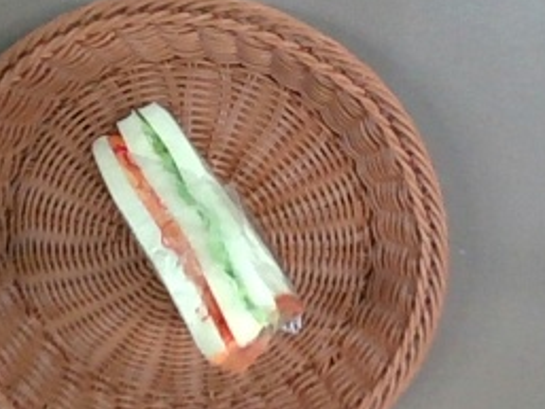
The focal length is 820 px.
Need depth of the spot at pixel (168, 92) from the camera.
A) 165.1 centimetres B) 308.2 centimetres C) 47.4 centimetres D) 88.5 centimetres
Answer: C)
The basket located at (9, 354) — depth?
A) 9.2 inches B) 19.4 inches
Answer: B)
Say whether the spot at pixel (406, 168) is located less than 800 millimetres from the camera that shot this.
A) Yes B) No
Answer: A)
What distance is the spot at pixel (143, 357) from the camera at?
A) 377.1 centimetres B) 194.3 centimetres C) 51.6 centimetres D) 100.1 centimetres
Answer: C)
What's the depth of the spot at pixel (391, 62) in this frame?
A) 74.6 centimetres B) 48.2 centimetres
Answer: B)
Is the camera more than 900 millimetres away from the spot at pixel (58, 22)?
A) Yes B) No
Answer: B)
